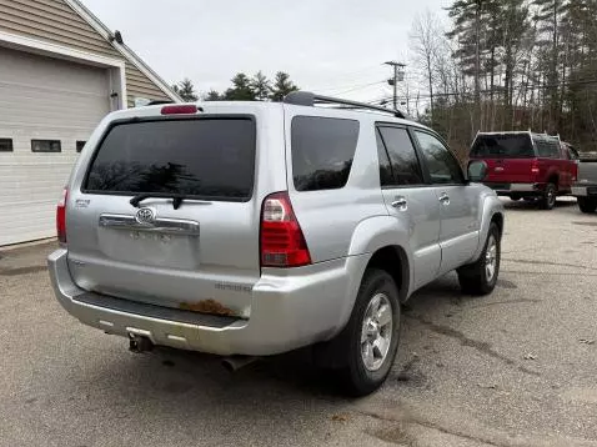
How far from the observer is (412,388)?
12.5 feet

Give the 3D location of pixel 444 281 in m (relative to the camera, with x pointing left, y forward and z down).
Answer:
(-1.71, 6.84, 0.69)

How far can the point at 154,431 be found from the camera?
3.25m

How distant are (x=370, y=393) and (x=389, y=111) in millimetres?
2135

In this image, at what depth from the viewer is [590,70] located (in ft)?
127

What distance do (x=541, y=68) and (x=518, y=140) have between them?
30.3 meters

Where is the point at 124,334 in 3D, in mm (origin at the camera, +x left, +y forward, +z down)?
(998, 3325, 634)

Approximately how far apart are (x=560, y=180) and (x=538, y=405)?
13981 mm

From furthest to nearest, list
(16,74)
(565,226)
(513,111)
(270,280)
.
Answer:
(513,111), (565,226), (16,74), (270,280)

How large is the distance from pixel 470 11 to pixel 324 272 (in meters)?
41.9

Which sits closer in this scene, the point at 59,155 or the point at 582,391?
the point at 582,391

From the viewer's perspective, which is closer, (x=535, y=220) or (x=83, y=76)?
(x=83, y=76)

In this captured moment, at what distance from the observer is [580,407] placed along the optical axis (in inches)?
138

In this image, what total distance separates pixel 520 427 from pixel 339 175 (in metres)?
1.77

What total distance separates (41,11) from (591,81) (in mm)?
33098

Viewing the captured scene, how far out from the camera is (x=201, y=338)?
2.99 m

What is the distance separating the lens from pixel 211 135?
3248mm

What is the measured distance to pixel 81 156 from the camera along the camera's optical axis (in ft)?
12.4

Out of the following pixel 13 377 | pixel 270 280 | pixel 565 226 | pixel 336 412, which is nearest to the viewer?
pixel 270 280

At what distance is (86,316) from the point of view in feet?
11.4

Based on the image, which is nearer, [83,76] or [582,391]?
[582,391]

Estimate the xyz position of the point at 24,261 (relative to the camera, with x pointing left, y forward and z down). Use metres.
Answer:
(3.93, 8.35, 0.55)

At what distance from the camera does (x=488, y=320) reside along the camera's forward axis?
5348 millimetres
